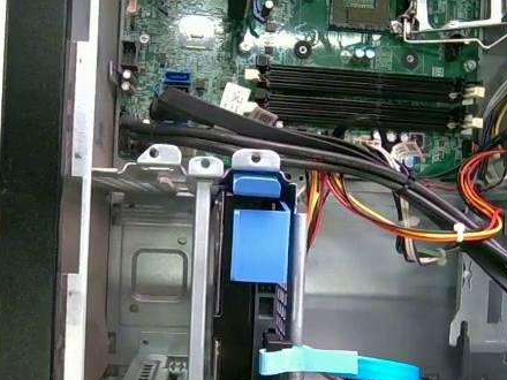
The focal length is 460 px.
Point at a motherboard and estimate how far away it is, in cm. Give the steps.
Position in the image: (284, 21)
Endpoints: (120, 51), (478, 60)
Span in the image = sqrt((478 - 120)^2 + (60 - 51)^2) = 358 px
Physical span: about 24.6 cm
Distance from the camera = focal length * physical span / span in the image = 460 * 24.6 / 358 = 31.6 cm
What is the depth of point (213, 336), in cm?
17.0
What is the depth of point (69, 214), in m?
0.148
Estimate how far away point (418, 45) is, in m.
0.313
